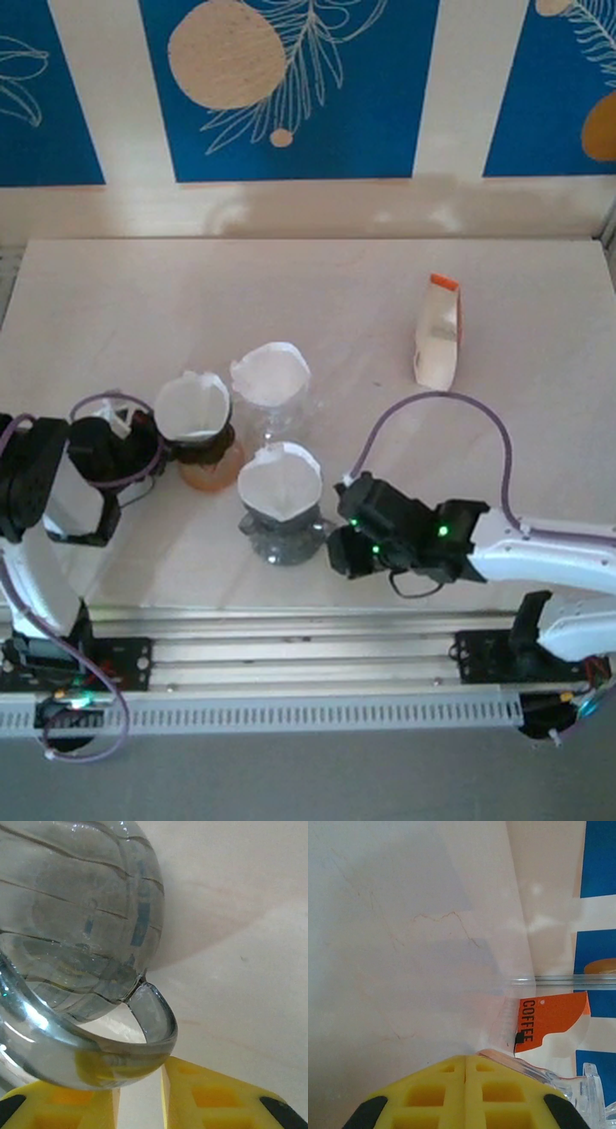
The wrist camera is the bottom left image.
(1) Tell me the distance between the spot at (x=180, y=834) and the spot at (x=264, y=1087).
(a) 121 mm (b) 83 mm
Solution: (a)
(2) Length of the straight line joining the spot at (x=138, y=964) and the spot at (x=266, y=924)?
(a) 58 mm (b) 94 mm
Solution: (a)
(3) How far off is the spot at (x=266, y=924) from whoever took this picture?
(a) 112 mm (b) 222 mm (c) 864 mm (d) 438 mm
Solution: (a)
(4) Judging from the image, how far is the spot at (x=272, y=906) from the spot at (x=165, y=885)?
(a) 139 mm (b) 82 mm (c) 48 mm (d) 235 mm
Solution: (c)
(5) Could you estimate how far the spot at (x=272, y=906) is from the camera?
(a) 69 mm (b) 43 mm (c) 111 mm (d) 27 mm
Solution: (c)
